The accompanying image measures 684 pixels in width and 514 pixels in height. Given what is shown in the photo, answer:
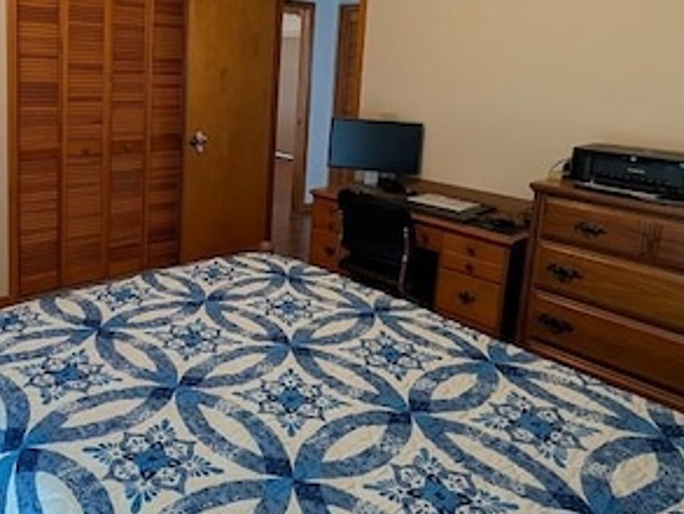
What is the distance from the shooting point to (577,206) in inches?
105

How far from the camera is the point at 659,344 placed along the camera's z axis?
2.63 meters

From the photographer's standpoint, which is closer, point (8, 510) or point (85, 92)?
point (8, 510)

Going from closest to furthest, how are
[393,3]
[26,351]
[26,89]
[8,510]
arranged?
1. [8,510]
2. [26,351]
3. [26,89]
4. [393,3]

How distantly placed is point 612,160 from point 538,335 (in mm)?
780

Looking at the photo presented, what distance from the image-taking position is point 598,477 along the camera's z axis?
140cm

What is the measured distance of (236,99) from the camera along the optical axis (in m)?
3.87

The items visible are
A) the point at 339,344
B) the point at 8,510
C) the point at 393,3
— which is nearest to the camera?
the point at 8,510

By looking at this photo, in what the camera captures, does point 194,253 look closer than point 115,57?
No

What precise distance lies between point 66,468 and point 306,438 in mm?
494

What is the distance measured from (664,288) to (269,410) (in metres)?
1.74

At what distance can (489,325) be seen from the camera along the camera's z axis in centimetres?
303

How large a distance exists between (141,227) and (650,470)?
2.97 meters

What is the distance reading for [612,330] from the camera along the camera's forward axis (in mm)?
2701

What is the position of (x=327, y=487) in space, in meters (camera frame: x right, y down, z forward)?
(-0.05, 0.41, 1.22)

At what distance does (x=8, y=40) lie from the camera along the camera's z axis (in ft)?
8.63

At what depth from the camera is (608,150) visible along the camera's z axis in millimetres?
2701

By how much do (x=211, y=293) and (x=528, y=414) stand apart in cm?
93

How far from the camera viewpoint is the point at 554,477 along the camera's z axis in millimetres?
1373

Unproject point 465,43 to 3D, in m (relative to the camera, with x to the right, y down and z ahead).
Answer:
(0.62, -1.16, 3.25)

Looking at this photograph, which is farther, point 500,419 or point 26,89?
point 26,89

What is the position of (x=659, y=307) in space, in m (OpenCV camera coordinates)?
(1.08, 0.13, 2.60)

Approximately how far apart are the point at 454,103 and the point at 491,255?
0.92 m
